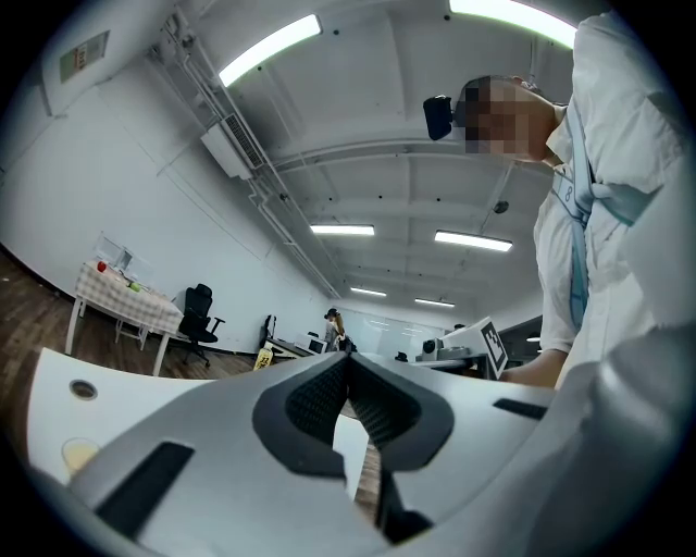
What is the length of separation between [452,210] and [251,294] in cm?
427.3

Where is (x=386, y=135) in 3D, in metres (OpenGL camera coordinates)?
(0.481, 1.719, -1.614)

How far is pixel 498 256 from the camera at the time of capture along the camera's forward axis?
3001 mm

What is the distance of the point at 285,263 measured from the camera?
13.369 feet

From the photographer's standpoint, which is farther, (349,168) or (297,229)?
(297,229)

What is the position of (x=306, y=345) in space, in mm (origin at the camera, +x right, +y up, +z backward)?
(-661, -1122, -2475)

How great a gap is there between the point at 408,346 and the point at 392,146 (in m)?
5.477

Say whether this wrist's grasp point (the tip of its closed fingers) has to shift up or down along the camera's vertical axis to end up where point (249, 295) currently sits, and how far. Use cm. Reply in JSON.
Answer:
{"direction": "down", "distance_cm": 36.1}

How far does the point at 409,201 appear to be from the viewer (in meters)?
2.702

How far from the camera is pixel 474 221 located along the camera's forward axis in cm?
252.1

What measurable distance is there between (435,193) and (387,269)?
3.184m

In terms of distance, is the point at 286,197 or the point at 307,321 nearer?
the point at 286,197

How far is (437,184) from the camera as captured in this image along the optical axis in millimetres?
2192

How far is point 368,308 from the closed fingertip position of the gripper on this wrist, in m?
6.066

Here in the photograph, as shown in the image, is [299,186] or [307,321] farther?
[307,321]

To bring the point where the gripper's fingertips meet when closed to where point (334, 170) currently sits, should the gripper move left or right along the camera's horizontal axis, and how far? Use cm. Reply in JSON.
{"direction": "left", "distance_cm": 22.6}

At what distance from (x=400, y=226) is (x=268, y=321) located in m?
3.712

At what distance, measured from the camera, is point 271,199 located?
2.975m

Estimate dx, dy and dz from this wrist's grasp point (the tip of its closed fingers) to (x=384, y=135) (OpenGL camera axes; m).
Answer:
(0.448, 1.780, -1.514)

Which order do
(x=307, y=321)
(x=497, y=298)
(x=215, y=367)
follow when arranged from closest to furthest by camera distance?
(x=215, y=367) → (x=497, y=298) → (x=307, y=321)

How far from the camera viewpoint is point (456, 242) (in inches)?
84.40

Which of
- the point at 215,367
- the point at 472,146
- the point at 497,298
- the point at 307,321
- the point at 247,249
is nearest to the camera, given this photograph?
the point at 472,146

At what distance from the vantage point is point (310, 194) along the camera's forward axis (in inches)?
123.73

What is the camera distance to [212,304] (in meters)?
2.383

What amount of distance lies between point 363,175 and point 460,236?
1785mm

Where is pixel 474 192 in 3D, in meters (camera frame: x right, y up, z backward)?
(2.010, 1.324, -2.035)

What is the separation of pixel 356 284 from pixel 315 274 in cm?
198.3
